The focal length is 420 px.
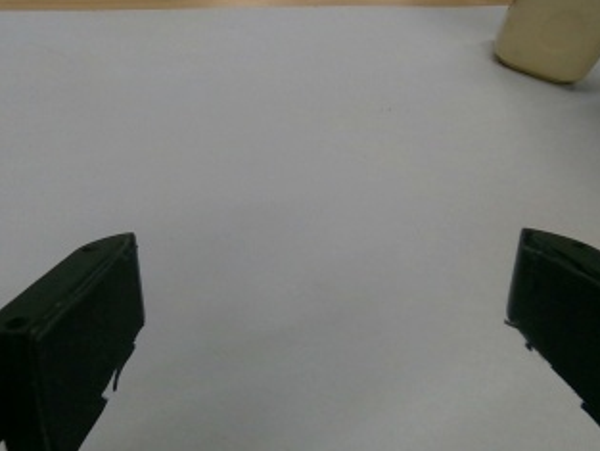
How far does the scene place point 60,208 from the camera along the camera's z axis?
188 mm

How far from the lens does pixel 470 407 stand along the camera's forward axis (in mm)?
161

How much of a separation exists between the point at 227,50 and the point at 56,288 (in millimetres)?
288

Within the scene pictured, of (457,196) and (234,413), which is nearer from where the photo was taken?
(234,413)

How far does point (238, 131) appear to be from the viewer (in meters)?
0.251

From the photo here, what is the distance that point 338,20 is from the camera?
392mm

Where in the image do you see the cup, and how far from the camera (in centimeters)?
(558, 33), 34.7 centimeters

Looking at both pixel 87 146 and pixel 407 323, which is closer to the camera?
pixel 407 323

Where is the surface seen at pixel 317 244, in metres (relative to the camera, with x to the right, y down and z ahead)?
(0.008, 0.009, 0.202)

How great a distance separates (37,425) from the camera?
0.059 m

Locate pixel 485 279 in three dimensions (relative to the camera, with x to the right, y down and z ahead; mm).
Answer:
(90, 26, 206)

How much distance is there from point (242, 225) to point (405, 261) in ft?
0.266

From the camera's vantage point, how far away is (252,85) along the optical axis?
288mm

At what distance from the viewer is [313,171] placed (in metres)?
0.238

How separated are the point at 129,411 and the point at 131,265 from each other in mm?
79

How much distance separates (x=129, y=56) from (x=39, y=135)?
100 millimetres

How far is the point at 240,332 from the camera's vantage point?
0.164 m

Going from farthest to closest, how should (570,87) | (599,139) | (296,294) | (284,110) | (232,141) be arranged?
(570,87)
(599,139)
(284,110)
(232,141)
(296,294)
